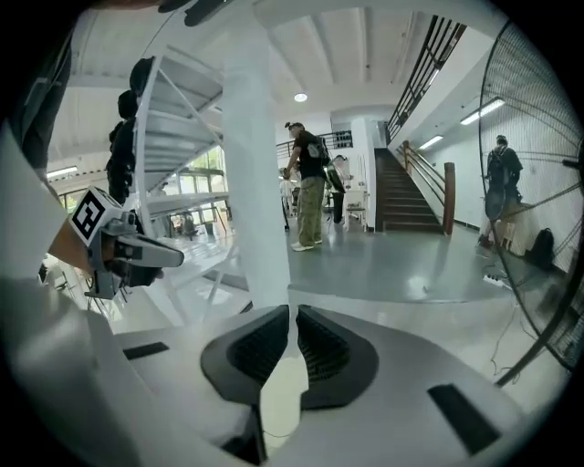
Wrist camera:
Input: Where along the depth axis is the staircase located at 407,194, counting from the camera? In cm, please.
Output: 267.9 cm.
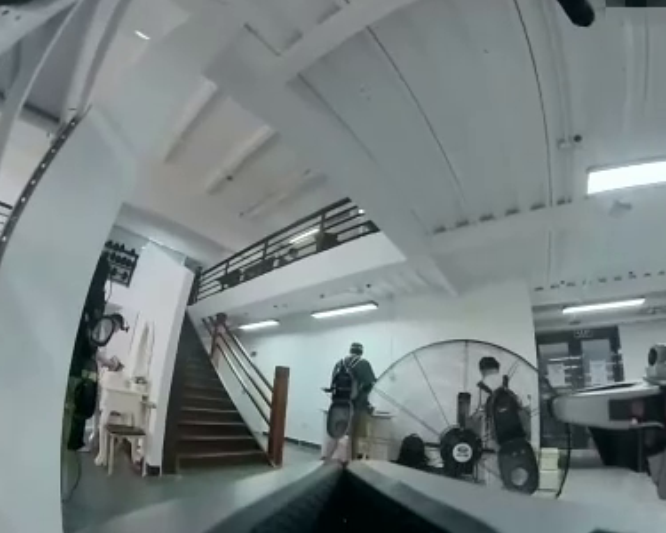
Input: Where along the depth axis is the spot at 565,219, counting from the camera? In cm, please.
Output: 197.0 cm.
